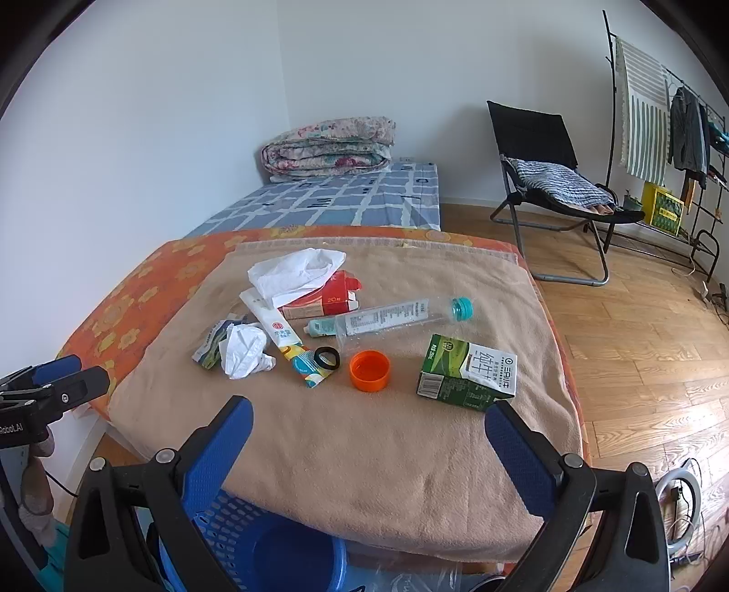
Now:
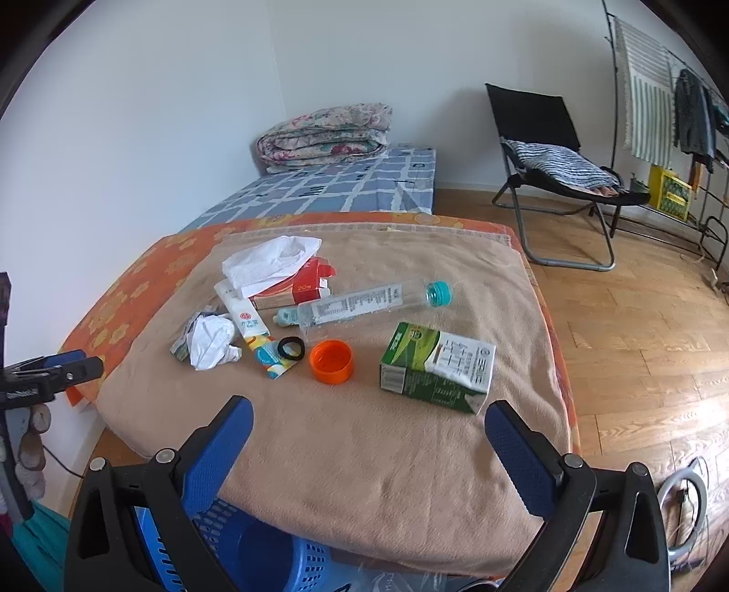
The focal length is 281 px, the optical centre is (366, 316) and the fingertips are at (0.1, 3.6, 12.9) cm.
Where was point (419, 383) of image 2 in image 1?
[453, 389]
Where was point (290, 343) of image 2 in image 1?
[323, 353]
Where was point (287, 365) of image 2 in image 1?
[324, 374]
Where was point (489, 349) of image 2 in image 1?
[512, 358]
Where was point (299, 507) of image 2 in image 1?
[347, 509]
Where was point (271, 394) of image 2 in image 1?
[310, 402]
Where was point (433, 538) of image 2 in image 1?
[473, 527]
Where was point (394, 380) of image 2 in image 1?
[431, 386]
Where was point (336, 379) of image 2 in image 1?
[375, 387]
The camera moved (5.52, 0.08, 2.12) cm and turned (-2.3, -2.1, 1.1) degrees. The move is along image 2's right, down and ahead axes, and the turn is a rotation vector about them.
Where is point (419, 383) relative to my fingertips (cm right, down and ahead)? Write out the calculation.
In image 1: (453, 389)
Lens distortion: too large to triangulate
Depth ≈ 26.4 cm
Right of the camera ≈ 5.1 cm
Down from the camera ≈ 6.6 cm
Offset = (right, down, depth) - fingertips = (5.1, 6.6, 26.4) - (0.1, 3.6, 12.9) = (5.0, 3.0, 13.5) cm
Would the fingertips close on that exact spot? no
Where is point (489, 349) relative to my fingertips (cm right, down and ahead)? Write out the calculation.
In image 1: (512, 358)
Lens distortion: too large to triangulate
Depth ≈ 26.8 cm
Right of the camera ≈ 12.6 cm
Down from the camera ≈ 3.4 cm
Offset = (right, down, depth) - fingertips = (12.6, 3.4, 26.8) - (0.1, 3.6, 12.9) = (12.5, -0.2, 13.9) cm
Would the fingertips close on that exact spot? no
